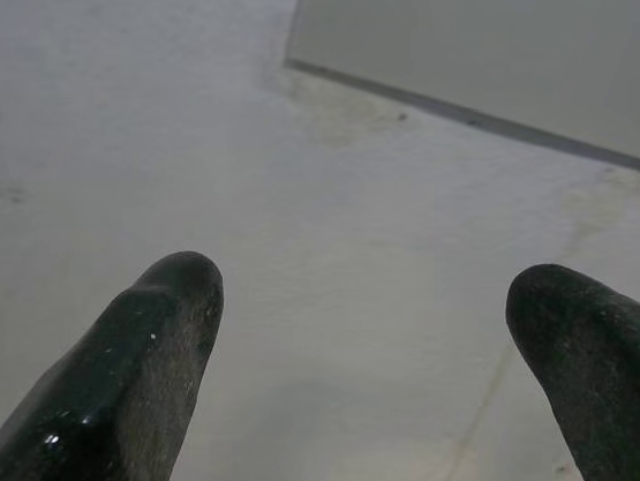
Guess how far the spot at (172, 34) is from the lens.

Approximately 313 millimeters.

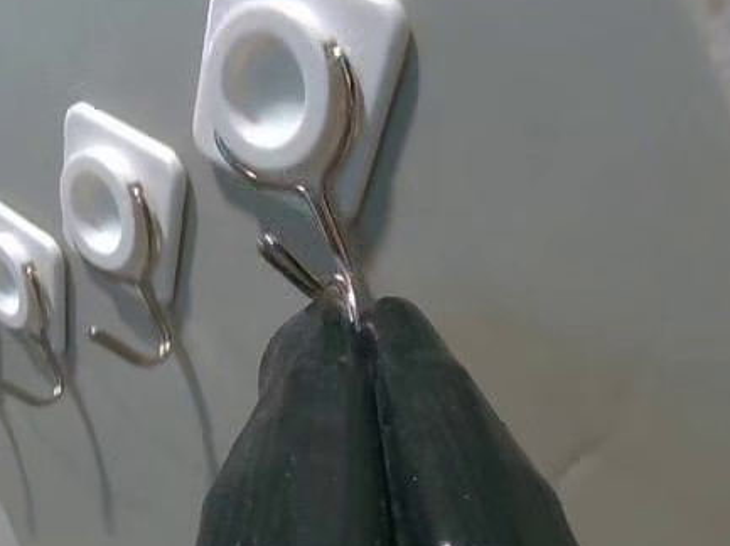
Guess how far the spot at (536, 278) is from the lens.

Approximately 106 millimeters.

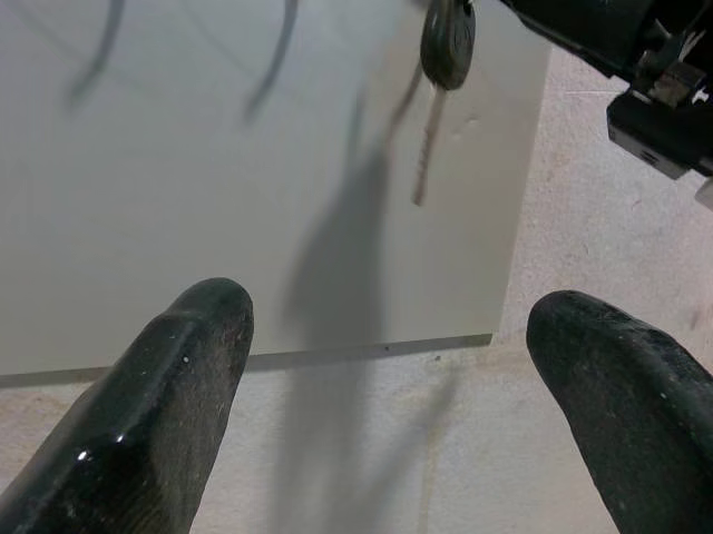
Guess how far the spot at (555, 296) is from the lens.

Approximately 97 millimeters.

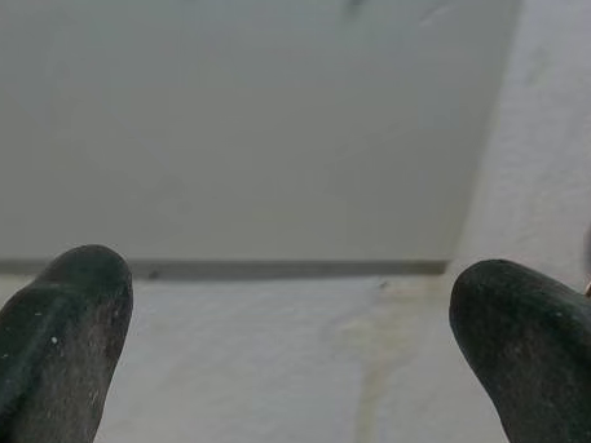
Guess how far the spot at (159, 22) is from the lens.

Approximately 176 millimeters.

